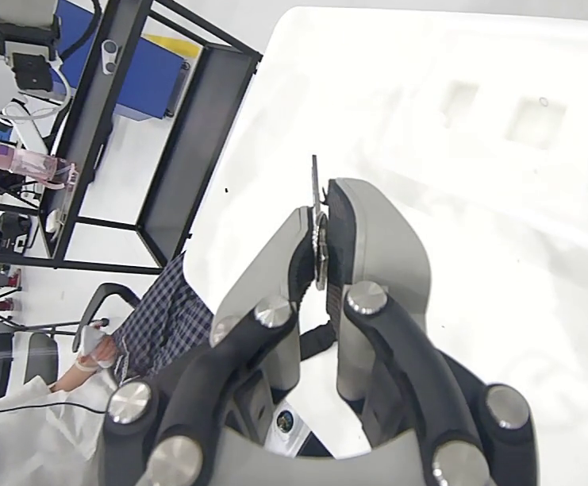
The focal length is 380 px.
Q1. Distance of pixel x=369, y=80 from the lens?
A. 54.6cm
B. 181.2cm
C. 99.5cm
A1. A. 54.6cm

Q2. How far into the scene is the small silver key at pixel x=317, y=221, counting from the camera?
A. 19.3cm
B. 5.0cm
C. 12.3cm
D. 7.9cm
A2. C. 12.3cm

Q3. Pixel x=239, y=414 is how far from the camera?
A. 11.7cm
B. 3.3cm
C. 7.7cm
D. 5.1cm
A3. C. 7.7cm

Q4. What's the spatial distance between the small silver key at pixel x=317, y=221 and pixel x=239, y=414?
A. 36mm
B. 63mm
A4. B. 63mm

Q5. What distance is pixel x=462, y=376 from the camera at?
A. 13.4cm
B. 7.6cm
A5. B. 7.6cm

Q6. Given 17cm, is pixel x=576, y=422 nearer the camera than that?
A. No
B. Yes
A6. A. No

